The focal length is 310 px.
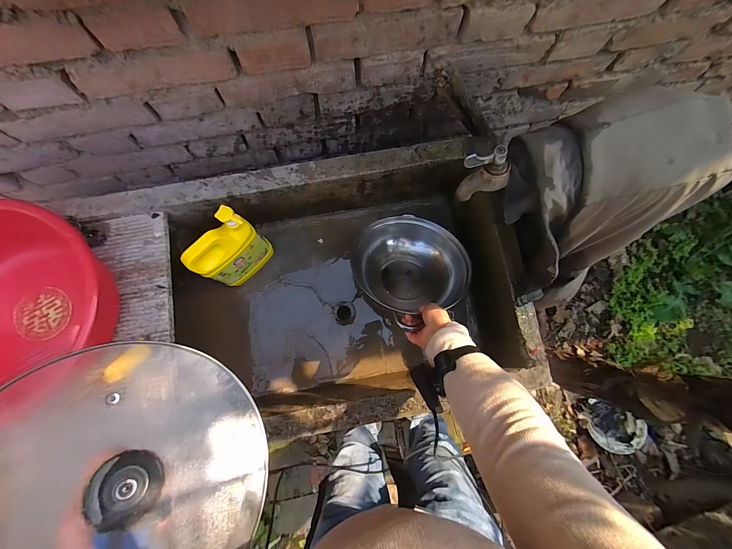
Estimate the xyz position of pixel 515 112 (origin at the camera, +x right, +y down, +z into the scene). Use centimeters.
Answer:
(36.5, -39.7, 75.4)

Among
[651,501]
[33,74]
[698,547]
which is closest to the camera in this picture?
[33,74]

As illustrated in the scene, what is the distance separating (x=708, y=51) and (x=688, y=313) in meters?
1.09

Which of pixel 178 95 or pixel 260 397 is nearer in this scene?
pixel 178 95

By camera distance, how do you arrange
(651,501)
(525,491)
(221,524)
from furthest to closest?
1. (651,501)
2. (221,524)
3. (525,491)

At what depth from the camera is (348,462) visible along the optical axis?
722 mm

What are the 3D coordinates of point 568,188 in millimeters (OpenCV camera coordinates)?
(226, -97, 346)

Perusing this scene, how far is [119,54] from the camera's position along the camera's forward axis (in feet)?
1.46

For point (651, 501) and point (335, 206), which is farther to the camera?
point (651, 501)

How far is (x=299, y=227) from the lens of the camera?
0.83 meters

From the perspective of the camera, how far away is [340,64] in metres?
0.53

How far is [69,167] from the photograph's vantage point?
0.64 meters

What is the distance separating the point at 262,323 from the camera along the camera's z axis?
80.1 cm

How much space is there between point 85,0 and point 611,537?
0.73 m

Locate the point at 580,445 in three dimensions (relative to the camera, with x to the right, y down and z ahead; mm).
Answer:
(843, 673, 1215)

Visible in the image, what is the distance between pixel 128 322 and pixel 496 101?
2.917 ft

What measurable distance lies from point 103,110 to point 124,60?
12.0 centimetres

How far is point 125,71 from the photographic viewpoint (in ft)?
1.53

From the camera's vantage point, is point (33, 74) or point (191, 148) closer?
point (33, 74)

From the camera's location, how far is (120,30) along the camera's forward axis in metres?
0.41

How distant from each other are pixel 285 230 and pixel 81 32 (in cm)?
49.1

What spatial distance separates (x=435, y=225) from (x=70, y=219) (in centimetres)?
75.3

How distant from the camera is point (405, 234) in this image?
72.1 centimetres
